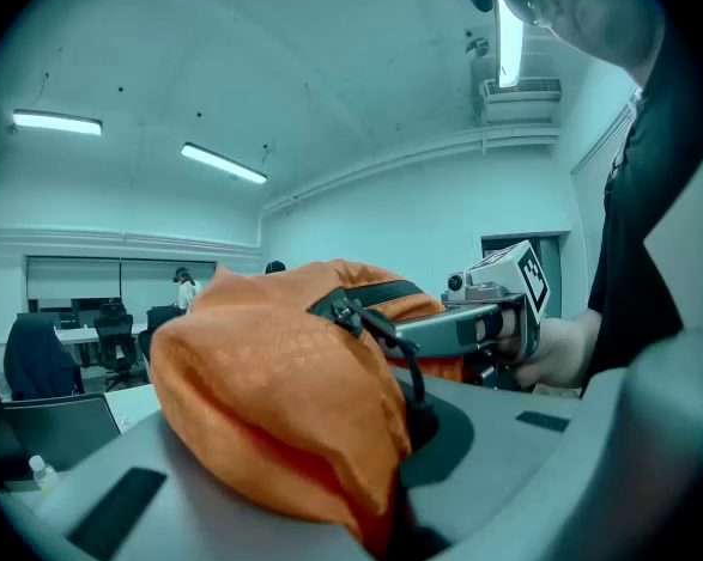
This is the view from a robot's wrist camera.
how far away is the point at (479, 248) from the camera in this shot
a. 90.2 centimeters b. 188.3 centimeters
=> b
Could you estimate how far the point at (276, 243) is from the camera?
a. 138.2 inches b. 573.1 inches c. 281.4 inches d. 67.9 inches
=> a
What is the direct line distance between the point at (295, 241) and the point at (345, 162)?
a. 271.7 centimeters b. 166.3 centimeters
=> b
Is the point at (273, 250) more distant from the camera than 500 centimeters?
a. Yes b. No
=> b
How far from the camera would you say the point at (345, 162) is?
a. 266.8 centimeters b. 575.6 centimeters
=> a
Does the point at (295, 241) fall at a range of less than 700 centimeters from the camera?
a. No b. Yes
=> b
